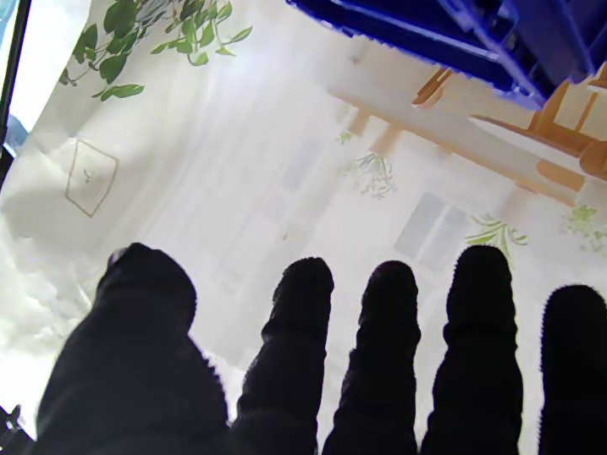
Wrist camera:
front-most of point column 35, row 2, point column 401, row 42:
Point column 401, row 42.
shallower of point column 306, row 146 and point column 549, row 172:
Point column 549, row 172.
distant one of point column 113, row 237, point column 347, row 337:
Point column 113, row 237.
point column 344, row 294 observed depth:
66.8 cm.
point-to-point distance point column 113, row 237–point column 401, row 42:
73.4 cm.
